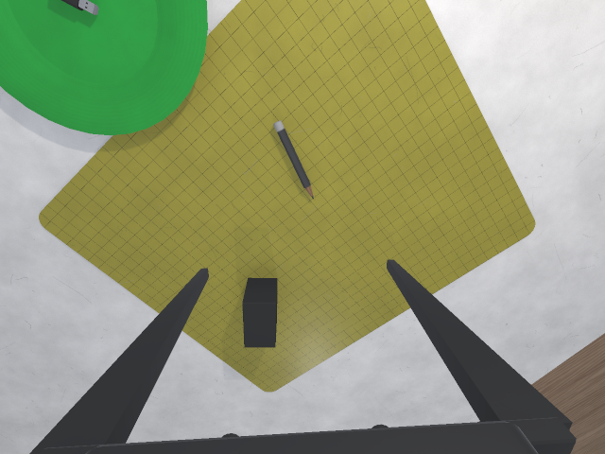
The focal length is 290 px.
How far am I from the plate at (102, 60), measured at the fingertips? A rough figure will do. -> 11 inches
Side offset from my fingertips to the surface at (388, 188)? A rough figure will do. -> right: 4 inches
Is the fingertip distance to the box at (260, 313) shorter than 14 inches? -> yep
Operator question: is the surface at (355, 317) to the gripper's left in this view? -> nope
